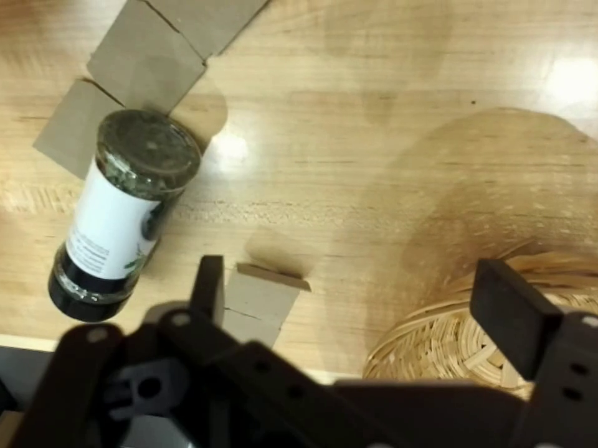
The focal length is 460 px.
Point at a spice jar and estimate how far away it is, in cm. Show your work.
Pixel: (115, 218)
Opposite edges: (77, 202), (160, 229)
Size in pixels = sqrt((160 - 77)**2 + (229 - 202)**2) = 87 px
Actual size ~ 4.1 cm
Distance from the camera = focal length * actual size / size in pixels = 460 * 4.1 / 87 = 21.7 cm
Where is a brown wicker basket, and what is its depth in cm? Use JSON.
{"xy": [427, 348], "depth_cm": 28.0}
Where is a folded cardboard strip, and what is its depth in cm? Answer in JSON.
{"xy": [146, 58], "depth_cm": 21.5}
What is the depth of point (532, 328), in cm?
12.6
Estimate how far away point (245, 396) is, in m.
0.08
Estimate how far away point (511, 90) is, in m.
0.19
